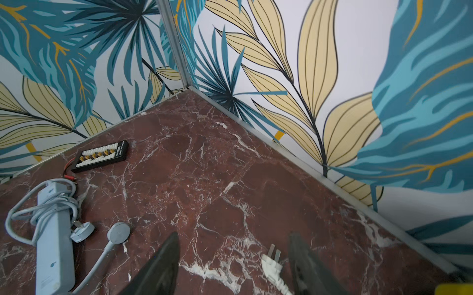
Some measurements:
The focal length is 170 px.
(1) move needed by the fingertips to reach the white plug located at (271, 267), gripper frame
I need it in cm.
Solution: 6.8 cm to the right, 22.4 cm down, 11.0 cm forward
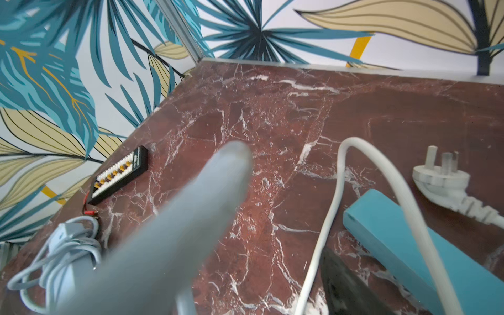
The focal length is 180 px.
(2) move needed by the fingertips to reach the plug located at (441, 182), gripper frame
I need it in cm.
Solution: 16.7 cm to the right, 0.0 cm up, 6.6 cm forward
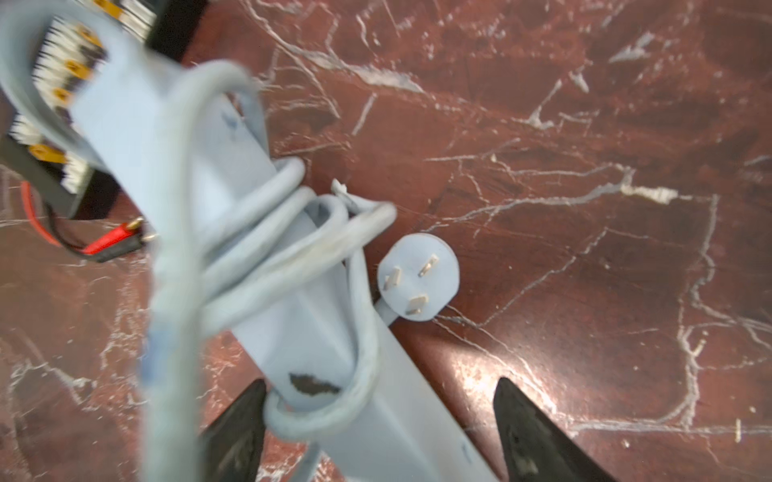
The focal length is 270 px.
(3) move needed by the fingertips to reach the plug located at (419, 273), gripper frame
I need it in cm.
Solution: 1.9 cm to the right, 1.4 cm up, 4.9 cm forward
